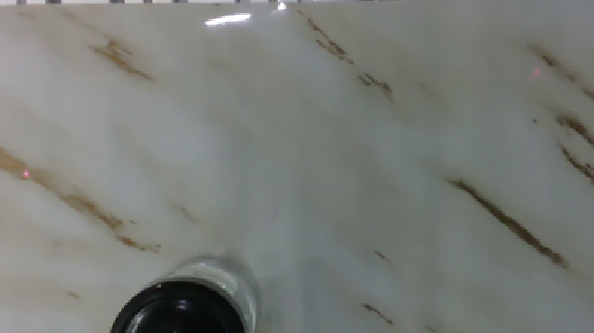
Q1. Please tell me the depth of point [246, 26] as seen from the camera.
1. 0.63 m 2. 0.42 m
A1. 2.

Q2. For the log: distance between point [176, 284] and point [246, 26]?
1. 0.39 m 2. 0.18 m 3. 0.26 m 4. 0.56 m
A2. 2.

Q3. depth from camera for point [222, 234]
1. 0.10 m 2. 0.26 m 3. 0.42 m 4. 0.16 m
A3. 3.

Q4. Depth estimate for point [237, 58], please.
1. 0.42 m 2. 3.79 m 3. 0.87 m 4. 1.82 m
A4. 1.

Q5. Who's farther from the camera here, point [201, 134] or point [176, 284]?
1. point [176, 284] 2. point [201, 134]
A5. 2.

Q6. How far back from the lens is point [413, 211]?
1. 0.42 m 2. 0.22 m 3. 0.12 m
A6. 1.

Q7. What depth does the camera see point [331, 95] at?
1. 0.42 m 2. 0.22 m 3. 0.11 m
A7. 1.

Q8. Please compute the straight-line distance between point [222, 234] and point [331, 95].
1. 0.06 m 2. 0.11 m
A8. 2.

